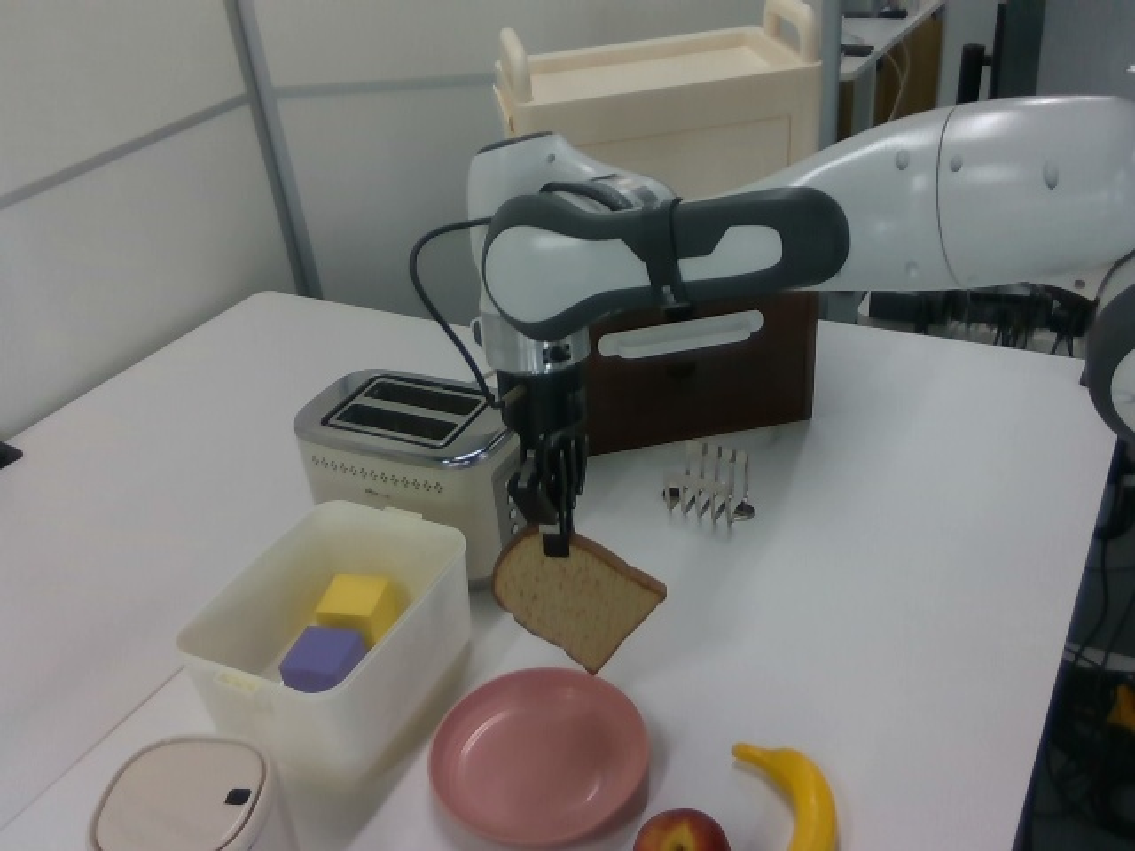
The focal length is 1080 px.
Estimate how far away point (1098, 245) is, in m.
0.594
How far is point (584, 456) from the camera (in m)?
0.977
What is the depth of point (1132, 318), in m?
0.559
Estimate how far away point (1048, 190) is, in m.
0.587
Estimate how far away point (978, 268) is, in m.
0.631
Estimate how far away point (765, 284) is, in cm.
66.1
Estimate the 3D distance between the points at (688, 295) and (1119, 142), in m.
0.252
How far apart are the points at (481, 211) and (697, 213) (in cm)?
22.7
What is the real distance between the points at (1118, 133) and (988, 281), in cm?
10.5
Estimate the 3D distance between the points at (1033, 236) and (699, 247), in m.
0.189
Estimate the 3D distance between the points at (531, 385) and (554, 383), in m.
0.019
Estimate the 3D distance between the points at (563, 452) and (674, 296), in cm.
25.7
